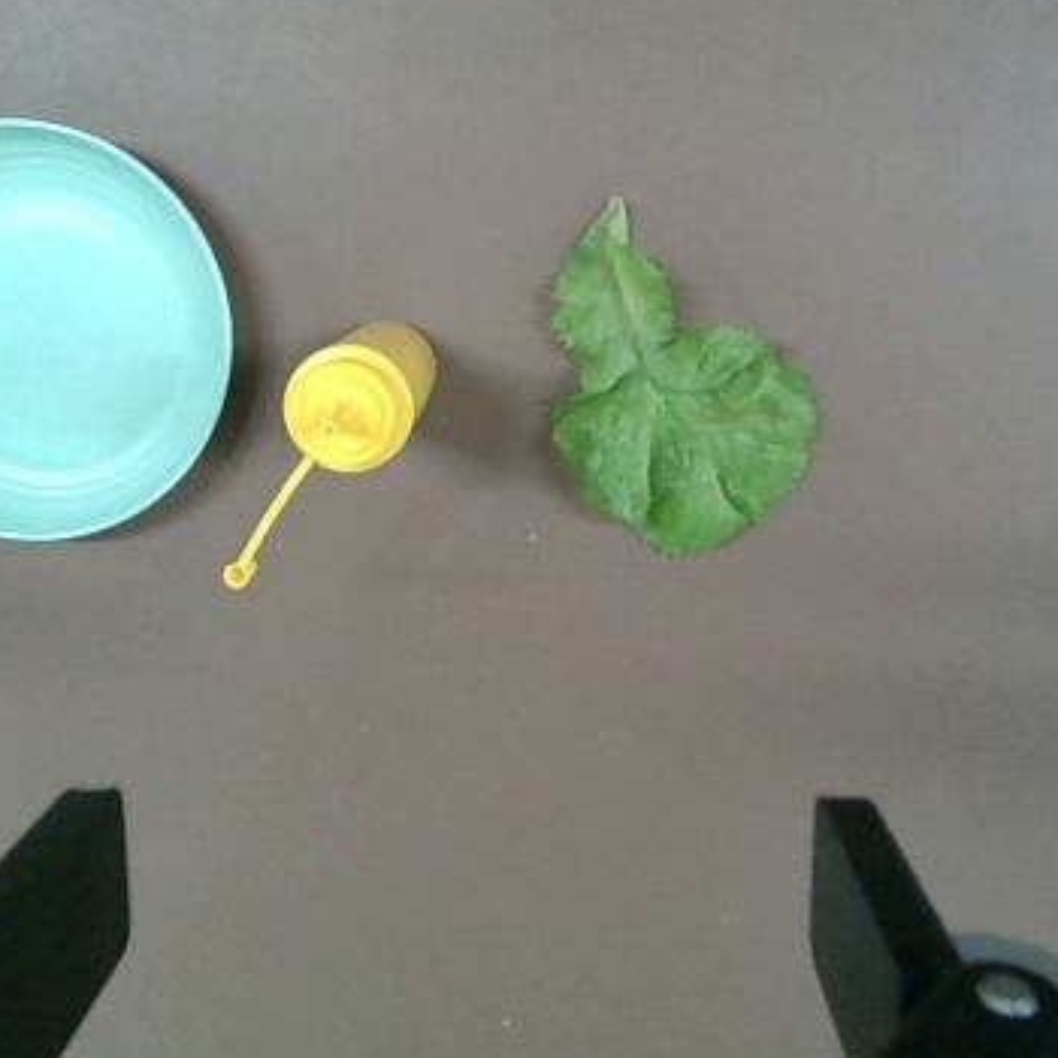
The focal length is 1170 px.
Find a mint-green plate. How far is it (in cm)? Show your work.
Position in the image: (22, 324)
Edges: (22, 122), (22, 539)
Span in the image = 539 - 122 = 417 px
True span ≈ 19.8 cm
Distance = focal length * true span / span in the image = 1170 * 19.8 / 417 = 55.6 cm
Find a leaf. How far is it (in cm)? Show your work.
Position in the image: (687, 424)
Edges: (556, 303), (768, 505)
Span in the image = sqrt((768 - 556)^2 + (505 - 303)^2) = 293 px
True span ≈ 14.2 cm
Distance = focal length * true span / span in the image = 1170 * 14.2 / 293 = 56.7 cm
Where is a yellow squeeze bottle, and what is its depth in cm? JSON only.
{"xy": [358, 394], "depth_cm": 42.0}
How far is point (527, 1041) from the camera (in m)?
0.63
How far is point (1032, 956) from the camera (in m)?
0.61
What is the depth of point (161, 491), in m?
0.56
